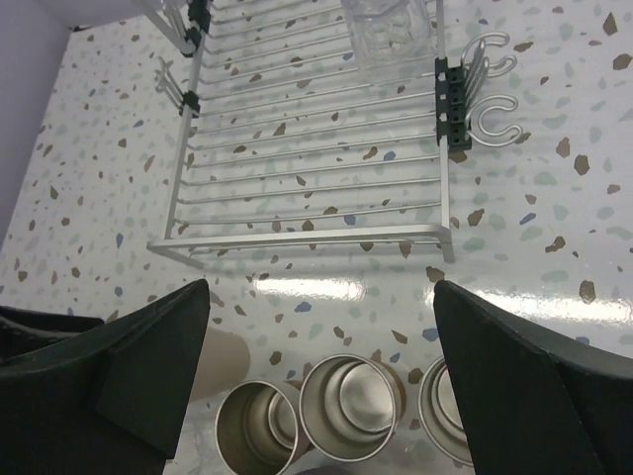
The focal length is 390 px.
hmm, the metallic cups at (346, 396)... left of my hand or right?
Right
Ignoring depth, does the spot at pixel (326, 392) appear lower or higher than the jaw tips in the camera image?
Lower
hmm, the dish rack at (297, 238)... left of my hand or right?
Left
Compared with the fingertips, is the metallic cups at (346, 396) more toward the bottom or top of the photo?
Bottom
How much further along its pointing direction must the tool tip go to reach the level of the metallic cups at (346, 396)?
1.8 inches
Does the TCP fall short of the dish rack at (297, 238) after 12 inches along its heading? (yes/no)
No
